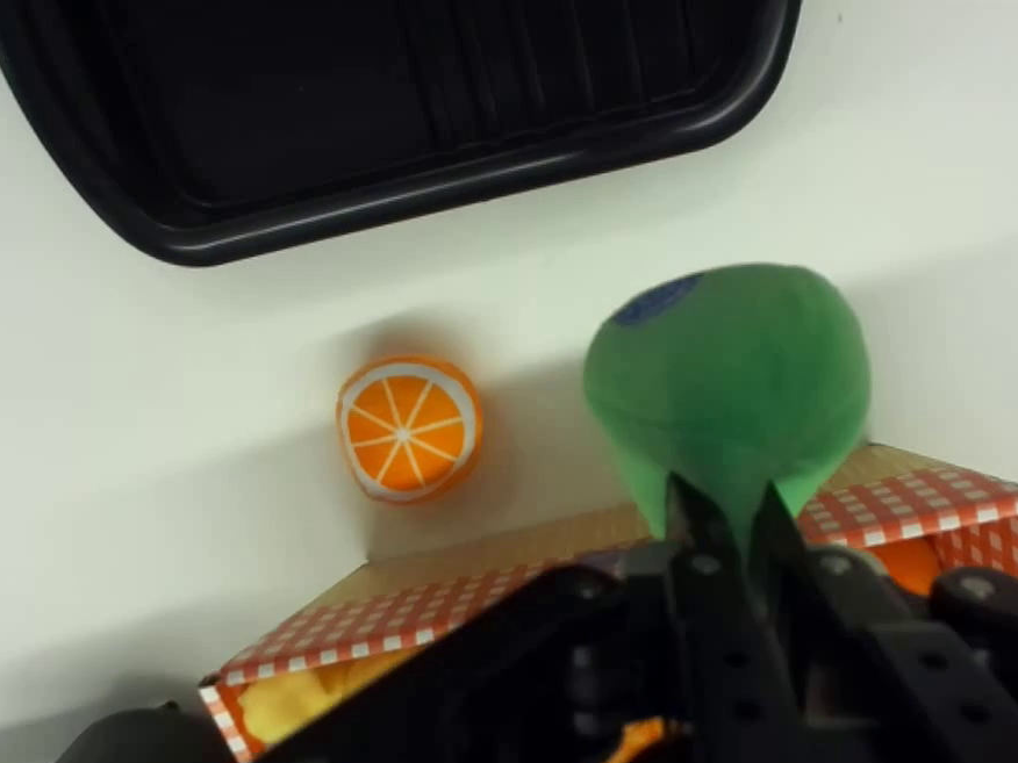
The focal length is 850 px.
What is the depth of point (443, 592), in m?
0.300
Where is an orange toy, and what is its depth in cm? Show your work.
Position in the image: (408, 398)
Endpoints: (409, 357), (409, 502)
Size in the image = 502 − 357 = 145 px
True size ≈ 5.3 cm
Depth = focal length × true size ÷ size in the image = 850 × 5.3 ÷ 145 = 31.1 cm
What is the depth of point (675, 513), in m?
0.151
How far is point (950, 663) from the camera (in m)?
0.097
